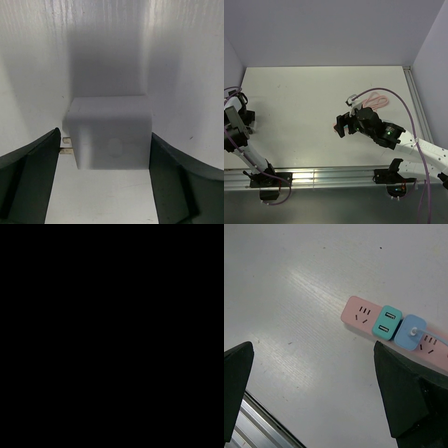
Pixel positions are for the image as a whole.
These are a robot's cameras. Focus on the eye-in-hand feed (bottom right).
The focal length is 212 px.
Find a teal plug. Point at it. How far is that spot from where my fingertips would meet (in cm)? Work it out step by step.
Where the fingertips would meet: at (312, 347), depth ≈ 14.9 cm
Teal plug: at (386, 322), depth ≈ 26.3 cm
Forward = object depth − fingertip depth = 26.3 − 14.9 = 11.4 cm
Right of the fingertips ≈ 8.8 cm
Down from the fingertips ≈ -1.7 cm
Total distance = √(forward² + right² + down²) = √(11.4² + 8.8² + (-1.7)²) = 14.5 cm
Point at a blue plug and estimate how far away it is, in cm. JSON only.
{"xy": [408, 333], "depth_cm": 25.5}
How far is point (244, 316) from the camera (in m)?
0.390
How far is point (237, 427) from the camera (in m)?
0.351
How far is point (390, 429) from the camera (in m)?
0.113
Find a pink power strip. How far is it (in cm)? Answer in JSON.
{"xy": [362, 312], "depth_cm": 31.6}
